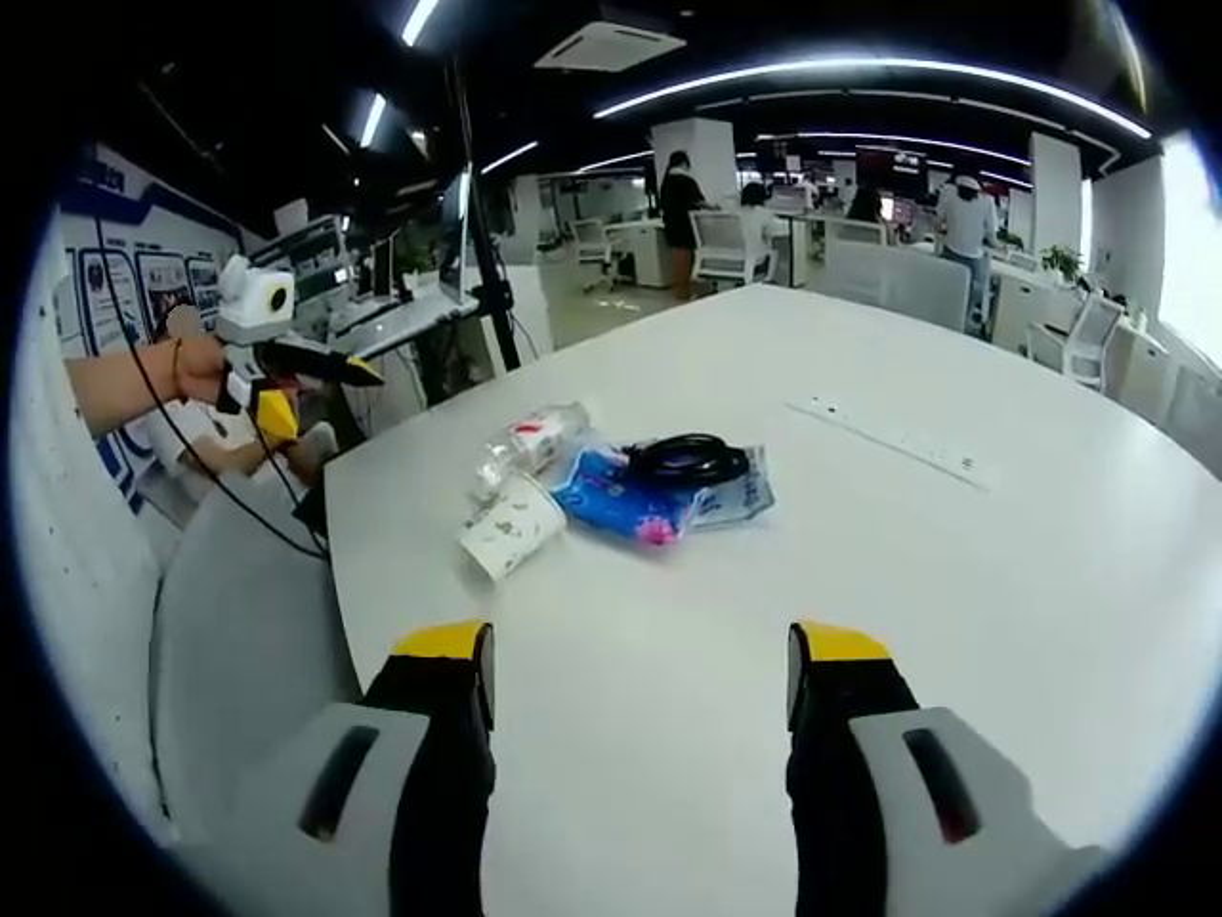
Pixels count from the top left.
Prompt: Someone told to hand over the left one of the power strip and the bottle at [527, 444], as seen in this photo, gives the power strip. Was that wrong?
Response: yes

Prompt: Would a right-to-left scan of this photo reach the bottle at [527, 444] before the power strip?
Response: no

